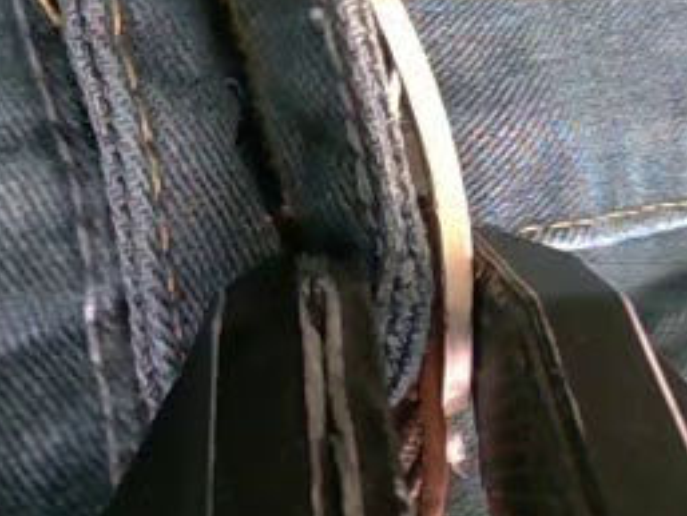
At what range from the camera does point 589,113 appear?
13.0 centimetres

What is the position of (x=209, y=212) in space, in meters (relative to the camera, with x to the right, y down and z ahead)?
(-0.012, -0.004, 0.097)

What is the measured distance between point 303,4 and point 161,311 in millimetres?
30

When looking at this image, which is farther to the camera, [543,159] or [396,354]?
[543,159]

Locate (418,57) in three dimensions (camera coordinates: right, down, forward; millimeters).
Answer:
(7, -19, 100)

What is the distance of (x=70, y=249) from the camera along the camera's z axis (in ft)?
0.299

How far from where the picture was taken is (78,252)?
91 mm

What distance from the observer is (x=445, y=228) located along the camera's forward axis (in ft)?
0.302

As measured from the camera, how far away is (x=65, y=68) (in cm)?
9.3

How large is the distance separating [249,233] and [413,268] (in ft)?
0.056

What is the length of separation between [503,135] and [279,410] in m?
0.058

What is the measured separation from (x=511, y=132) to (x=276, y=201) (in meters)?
0.033

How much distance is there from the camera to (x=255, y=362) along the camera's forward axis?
76 mm

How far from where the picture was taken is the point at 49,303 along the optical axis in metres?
0.090

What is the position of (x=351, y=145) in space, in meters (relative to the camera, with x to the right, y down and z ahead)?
(0.001, -0.010, 0.092)

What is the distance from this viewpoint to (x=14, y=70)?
91 millimetres

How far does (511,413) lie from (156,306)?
0.033 meters

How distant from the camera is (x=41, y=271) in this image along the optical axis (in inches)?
3.52
